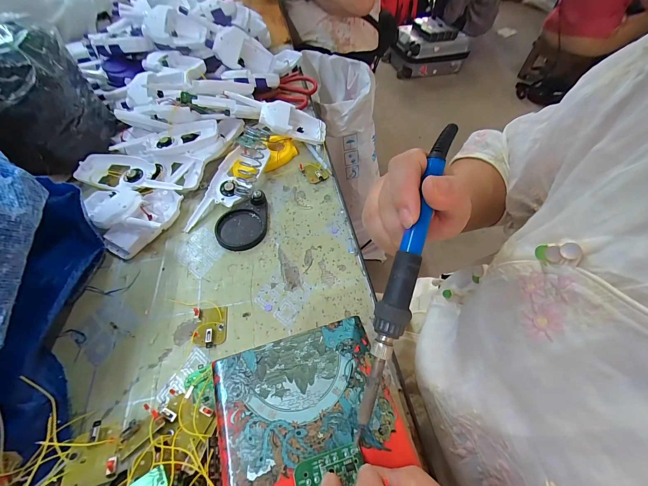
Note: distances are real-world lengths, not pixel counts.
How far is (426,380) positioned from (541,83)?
2.34 metres

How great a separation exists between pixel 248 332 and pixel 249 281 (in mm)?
62

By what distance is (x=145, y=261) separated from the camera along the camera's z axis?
361mm

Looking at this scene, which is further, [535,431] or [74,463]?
[74,463]

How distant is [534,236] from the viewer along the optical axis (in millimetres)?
214

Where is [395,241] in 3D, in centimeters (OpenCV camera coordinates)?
(5.0, -0.1, 19.6)

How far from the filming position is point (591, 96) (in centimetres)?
20.4

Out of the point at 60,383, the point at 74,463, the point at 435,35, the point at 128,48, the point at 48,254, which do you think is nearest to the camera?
the point at 74,463

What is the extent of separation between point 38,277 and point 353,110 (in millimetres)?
666

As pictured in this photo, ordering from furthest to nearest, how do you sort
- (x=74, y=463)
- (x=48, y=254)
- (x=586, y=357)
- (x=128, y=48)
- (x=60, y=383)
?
(x=128, y=48) → (x=48, y=254) → (x=60, y=383) → (x=74, y=463) → (x=586, y=357)

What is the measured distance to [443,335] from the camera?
0.31m

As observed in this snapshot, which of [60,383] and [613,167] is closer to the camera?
[613,167]

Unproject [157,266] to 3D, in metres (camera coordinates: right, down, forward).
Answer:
(-0.211, 0.030, 0.356)

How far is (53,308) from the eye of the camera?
29.2cm

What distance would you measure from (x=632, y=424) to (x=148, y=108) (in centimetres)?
60.8

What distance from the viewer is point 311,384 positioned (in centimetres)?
19.8

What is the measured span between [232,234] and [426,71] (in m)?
2.12

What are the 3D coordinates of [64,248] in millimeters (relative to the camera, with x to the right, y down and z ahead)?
(-326, 7, 355)

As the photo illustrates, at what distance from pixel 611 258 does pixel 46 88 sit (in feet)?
1.98

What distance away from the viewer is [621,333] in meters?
0.15

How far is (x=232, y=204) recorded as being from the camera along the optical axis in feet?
1.32

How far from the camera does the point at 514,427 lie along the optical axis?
208mm
